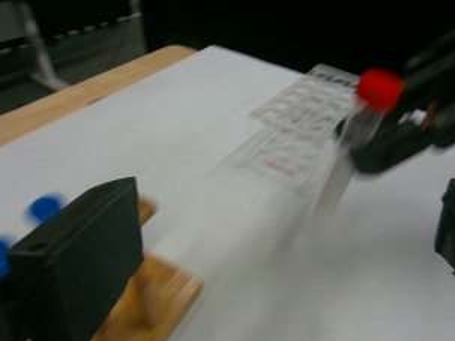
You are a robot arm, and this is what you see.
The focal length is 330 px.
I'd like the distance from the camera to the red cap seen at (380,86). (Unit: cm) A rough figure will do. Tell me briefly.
16 cm or so.

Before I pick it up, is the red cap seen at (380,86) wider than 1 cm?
yes

